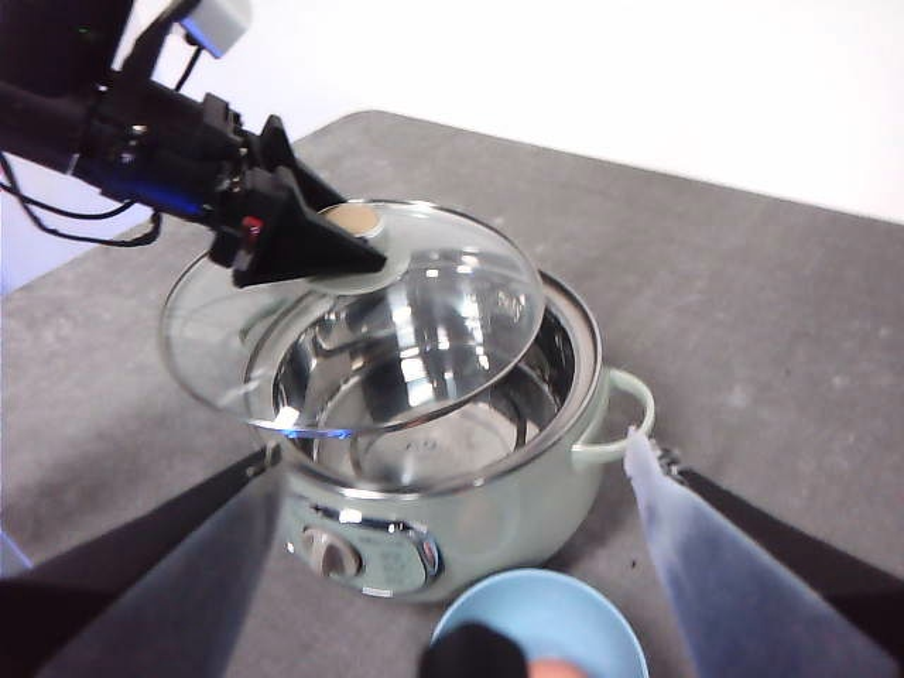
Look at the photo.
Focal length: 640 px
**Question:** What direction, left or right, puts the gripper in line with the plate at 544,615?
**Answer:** From what I can see, right.

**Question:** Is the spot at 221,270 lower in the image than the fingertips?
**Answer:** No.

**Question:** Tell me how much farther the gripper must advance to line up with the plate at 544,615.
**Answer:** 7.5 inches or so.

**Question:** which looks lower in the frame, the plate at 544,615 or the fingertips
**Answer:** The plate at 544,615 is lower in the frame.

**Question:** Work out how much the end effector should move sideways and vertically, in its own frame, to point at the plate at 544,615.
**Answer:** Shift 2.0 inches right and 9.0 inches down.

